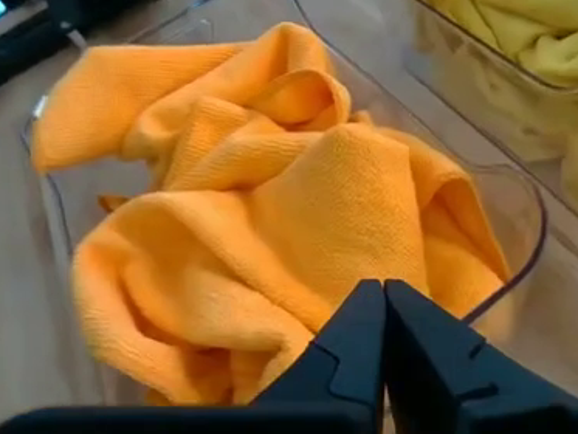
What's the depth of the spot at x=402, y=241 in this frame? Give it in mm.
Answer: 190
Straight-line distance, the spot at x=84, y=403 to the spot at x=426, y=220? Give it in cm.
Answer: 22.3
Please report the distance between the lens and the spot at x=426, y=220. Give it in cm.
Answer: 20.5
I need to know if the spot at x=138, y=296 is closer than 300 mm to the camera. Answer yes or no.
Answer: Yes.
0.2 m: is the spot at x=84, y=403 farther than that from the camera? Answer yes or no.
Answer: Yes.
